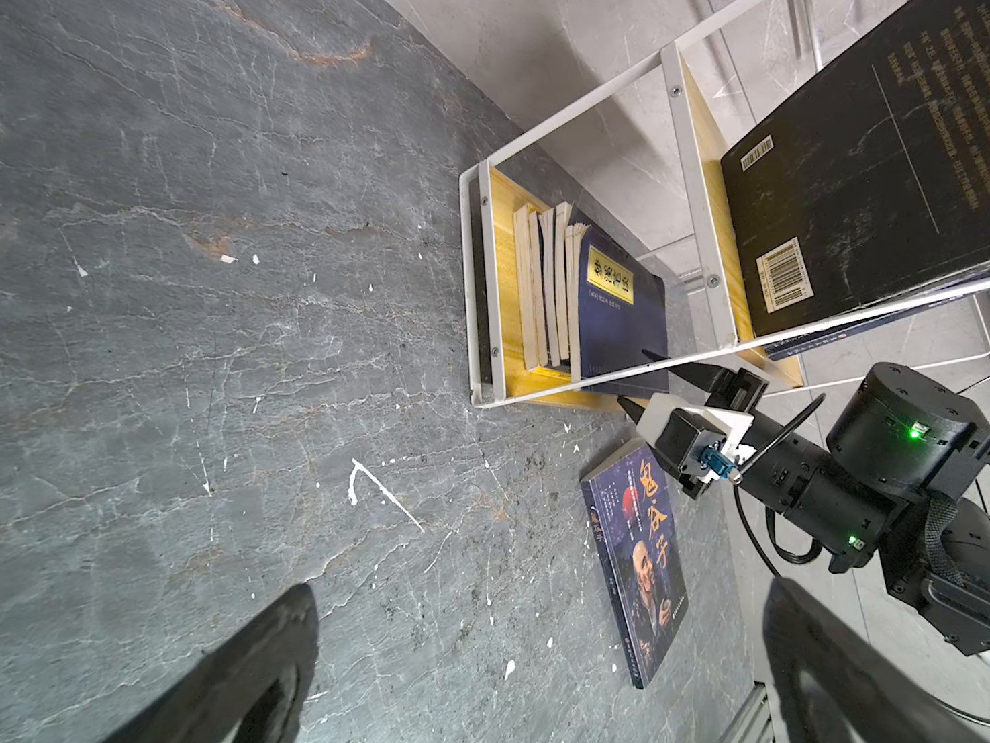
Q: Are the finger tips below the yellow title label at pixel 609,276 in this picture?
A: yes
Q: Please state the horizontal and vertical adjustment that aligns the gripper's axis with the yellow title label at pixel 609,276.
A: 0.066 m to the right, then 0.039 m down
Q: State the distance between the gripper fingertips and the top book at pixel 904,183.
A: 0.284 m
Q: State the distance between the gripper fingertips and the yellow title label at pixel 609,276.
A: 0.351 m
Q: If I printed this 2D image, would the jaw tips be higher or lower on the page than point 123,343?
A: lower
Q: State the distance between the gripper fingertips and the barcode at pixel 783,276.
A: 0.271 m
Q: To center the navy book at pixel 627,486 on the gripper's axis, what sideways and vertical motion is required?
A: 0.101 m to the right, then 0.267 m down
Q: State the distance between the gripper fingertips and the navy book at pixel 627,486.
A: 0.440 m
